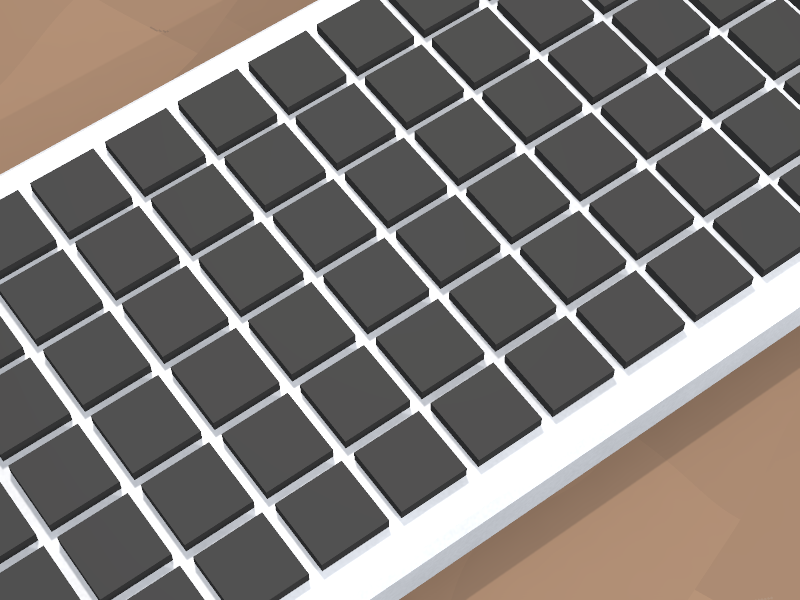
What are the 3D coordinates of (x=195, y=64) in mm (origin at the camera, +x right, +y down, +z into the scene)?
(-49, -56, 436)

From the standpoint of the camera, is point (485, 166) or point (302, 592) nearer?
point (302, 592)

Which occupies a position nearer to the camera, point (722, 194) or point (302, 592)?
point (302, 592)

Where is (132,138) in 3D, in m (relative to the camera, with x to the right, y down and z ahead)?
(-0.059, -0.036, 0.403)

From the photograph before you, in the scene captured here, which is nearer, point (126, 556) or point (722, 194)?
point (126, 556)

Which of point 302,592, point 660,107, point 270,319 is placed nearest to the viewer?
point 302,592

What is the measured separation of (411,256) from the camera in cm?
39.0

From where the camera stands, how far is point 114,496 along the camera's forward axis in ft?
1.18

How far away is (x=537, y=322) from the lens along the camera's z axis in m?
0.38

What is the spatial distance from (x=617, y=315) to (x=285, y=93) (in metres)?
0.09

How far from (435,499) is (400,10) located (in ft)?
0.41

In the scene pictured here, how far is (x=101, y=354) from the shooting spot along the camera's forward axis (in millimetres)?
374

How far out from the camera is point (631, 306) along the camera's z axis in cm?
38.0

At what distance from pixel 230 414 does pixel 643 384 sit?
0.278ft

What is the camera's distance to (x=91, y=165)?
1.309ft

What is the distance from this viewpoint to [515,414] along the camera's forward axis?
0.37 metres

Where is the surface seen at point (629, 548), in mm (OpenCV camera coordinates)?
(47, 50, 370)

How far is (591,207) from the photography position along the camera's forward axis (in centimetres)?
39.4

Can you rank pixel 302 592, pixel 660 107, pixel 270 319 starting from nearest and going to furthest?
pixel 302 592
pixel 270 319
pixel 660 107

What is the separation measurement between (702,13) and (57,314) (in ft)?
0.54

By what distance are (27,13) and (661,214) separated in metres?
0.16

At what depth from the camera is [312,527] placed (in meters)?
0.35

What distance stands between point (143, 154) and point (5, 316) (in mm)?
48
